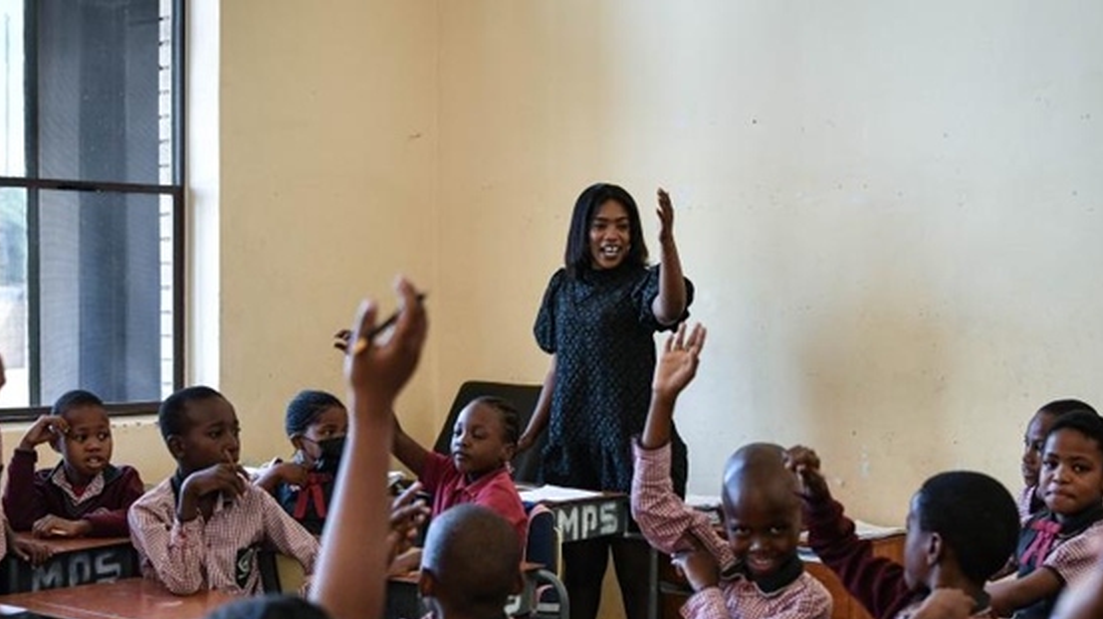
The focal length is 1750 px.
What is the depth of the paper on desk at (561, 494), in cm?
570.7
